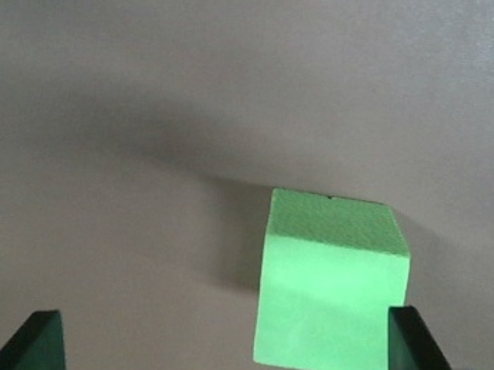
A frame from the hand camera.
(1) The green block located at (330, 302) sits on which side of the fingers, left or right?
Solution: right
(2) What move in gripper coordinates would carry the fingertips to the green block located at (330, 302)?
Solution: 3.9 cm right, then 2.6 cm down, then 6.2 cm forward
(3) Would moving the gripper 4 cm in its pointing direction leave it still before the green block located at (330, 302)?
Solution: yep
